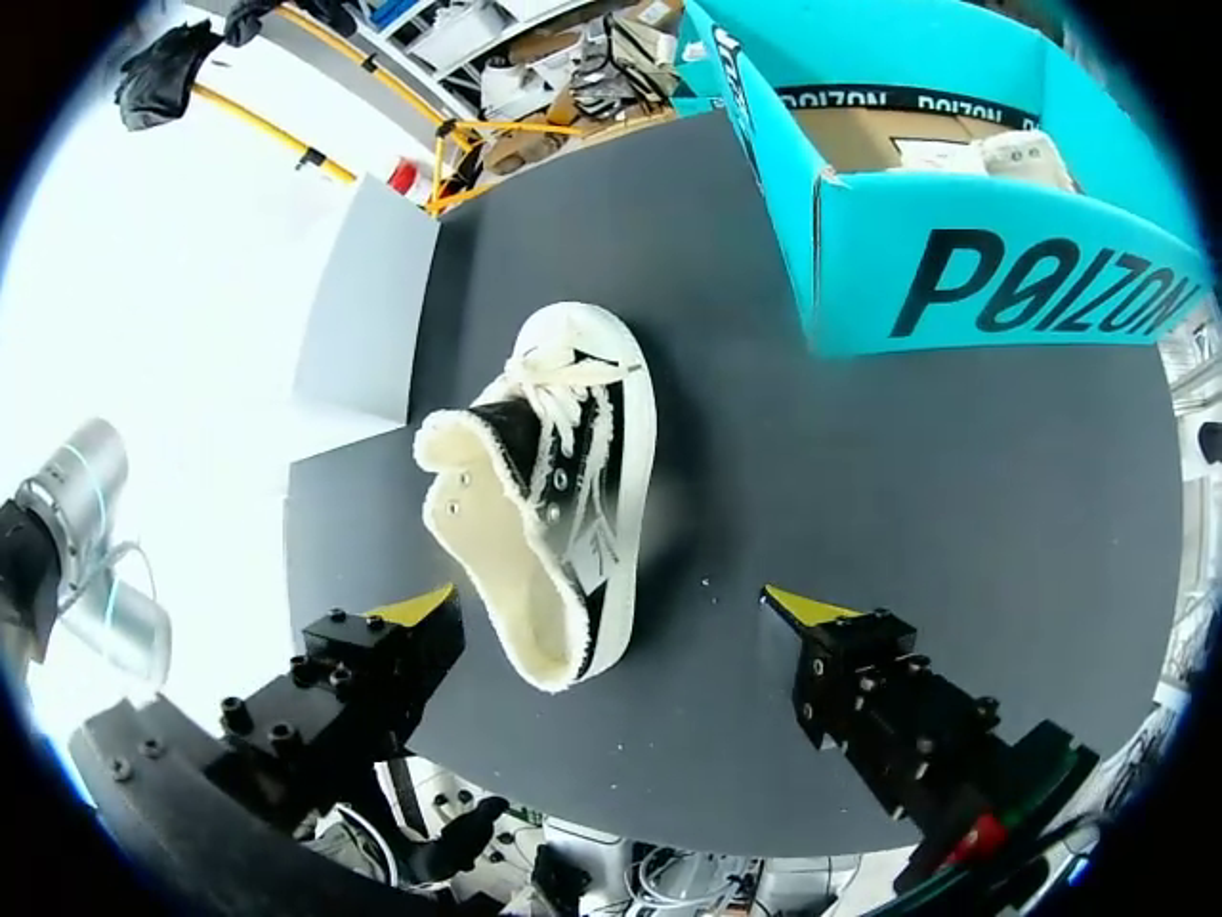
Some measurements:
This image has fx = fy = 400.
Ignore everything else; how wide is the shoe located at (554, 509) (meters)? 0.127 m.
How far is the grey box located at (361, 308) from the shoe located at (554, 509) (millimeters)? 325 mm.
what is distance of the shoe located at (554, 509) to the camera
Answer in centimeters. 19.1 cm.
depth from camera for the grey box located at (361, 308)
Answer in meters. 0.336 m.
